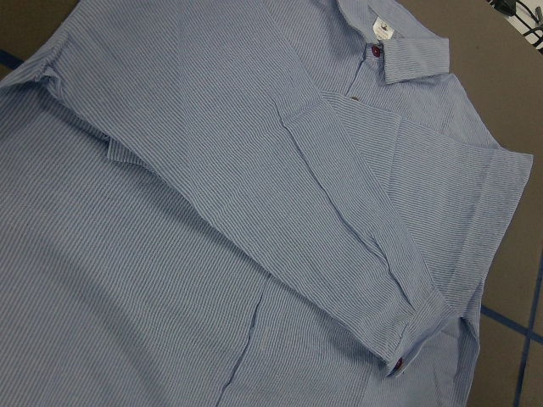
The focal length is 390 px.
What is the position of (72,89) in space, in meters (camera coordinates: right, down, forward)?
(-0.152, -0.089, 0.299)

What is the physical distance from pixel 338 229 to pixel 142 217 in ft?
0.622

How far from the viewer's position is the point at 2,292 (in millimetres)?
269

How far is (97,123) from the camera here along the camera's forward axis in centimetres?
30.4

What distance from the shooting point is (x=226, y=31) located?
1.193 feet

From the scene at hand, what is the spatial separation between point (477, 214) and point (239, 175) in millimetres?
306

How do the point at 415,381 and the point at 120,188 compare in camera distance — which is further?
the point at 415,381

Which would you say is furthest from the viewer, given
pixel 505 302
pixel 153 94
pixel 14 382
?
pixel 505 302

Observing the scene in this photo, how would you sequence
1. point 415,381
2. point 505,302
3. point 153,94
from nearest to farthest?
point 153,94 < point 415,381 < point 505,302

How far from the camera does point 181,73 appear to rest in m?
0.341

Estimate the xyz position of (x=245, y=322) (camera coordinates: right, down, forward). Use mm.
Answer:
(-23, 101, 342)

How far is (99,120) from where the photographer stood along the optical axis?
305 mm

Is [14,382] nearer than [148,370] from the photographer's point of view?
Yes

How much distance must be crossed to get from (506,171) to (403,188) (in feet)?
0.519

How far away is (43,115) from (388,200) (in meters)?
0.327

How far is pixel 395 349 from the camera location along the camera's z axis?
38.8cm

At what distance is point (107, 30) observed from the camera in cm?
31.8

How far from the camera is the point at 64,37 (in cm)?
30.3

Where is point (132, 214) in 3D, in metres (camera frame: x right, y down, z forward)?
(-0.110, 0.007, 0.313)

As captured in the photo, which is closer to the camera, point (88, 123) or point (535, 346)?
point (88, 123)

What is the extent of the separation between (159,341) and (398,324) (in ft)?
0.773

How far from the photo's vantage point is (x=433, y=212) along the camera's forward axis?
45.5 centimetres

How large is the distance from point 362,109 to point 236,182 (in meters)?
0.171
